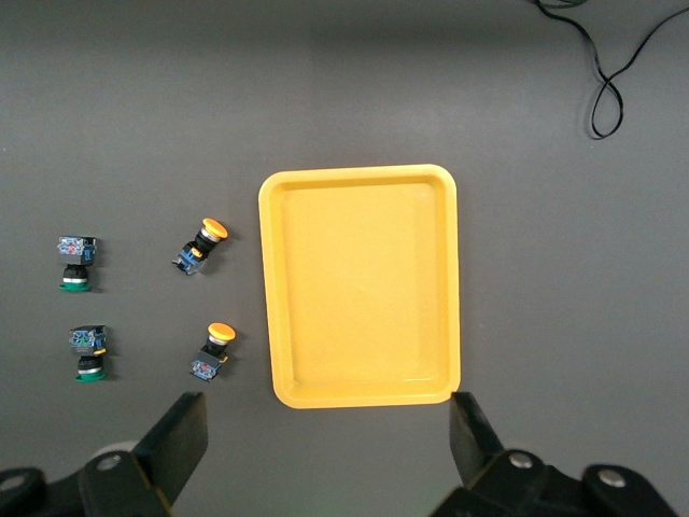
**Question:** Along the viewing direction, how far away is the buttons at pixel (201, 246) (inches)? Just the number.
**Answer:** 22.5

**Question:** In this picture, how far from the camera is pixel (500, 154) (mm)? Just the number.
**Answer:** 573

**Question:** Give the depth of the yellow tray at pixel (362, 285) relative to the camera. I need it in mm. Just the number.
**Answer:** 600

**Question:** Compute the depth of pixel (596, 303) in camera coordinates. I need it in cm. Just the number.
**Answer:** 59.5

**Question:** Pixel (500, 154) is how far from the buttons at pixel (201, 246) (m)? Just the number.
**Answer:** 0.430

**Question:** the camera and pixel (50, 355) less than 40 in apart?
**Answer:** yep

